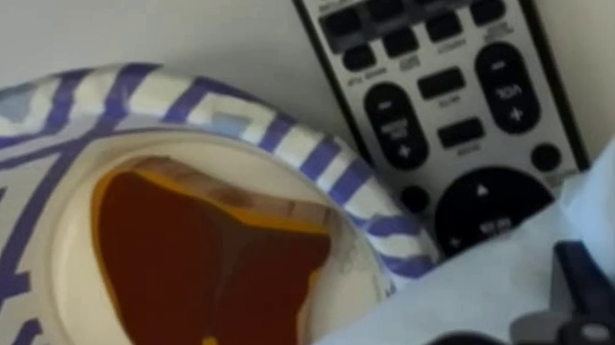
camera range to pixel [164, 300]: 22.0 cm.
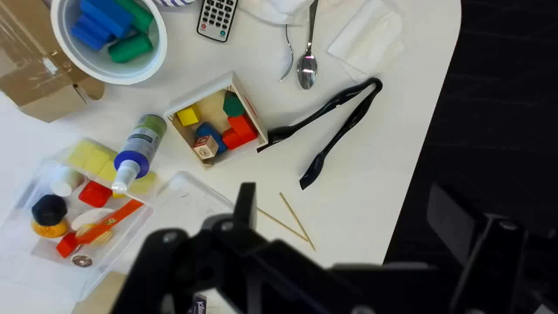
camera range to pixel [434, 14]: 55.4 cm.
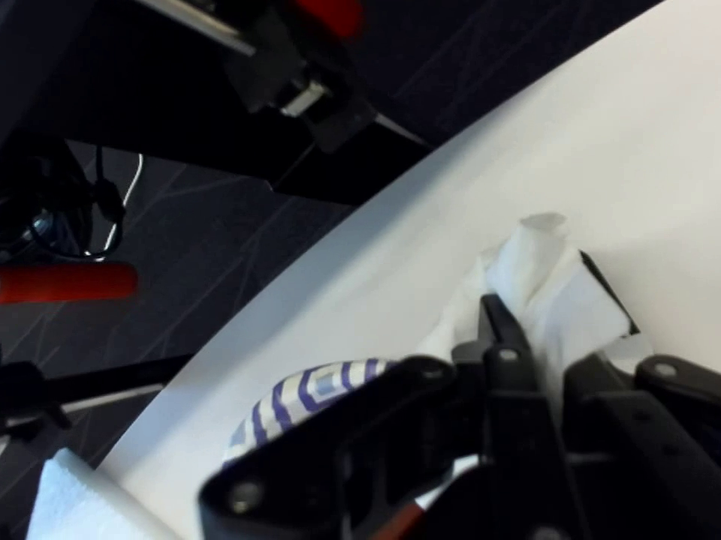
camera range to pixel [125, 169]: 137.8 cm.
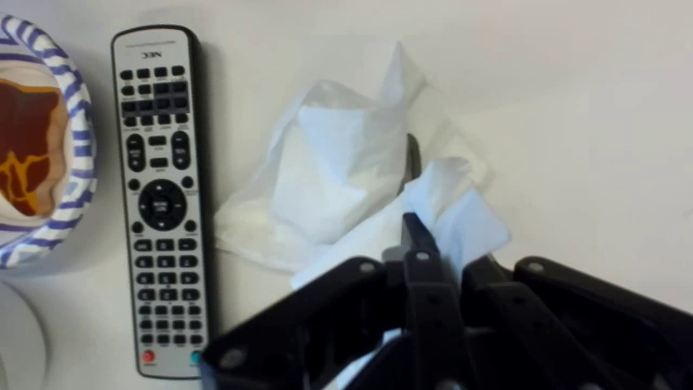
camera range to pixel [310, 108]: 18.2 cm.
